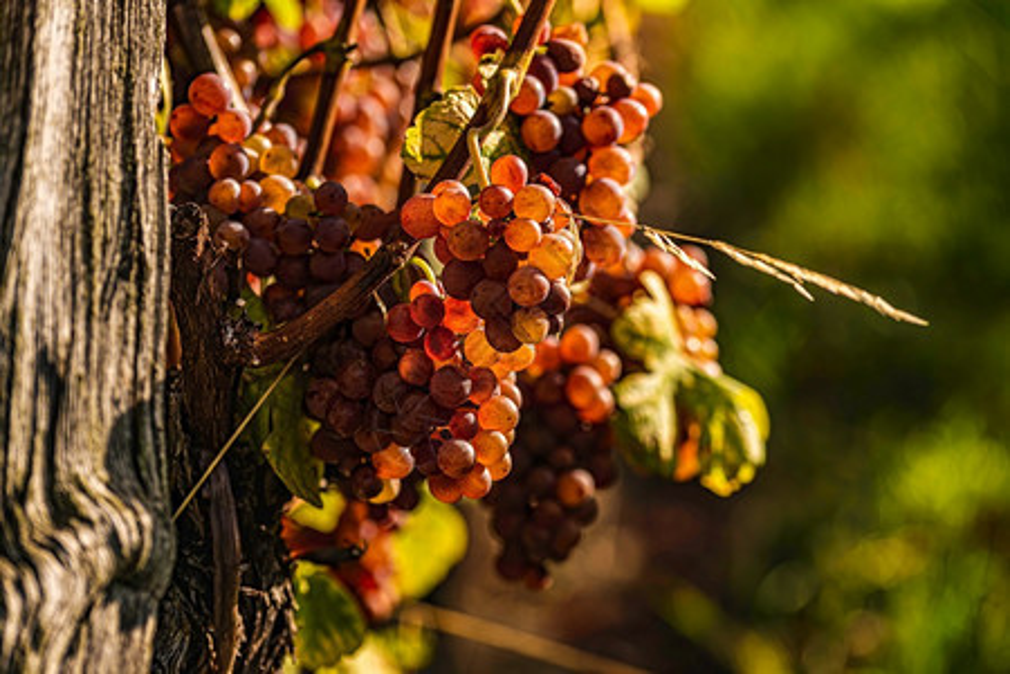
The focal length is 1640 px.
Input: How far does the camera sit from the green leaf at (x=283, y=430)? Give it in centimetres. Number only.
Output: 59.6
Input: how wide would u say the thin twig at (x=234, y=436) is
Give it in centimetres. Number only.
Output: 0.2
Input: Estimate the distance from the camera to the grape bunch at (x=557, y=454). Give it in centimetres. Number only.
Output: 70.3
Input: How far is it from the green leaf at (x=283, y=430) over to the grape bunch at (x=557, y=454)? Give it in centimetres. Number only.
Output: 15.0
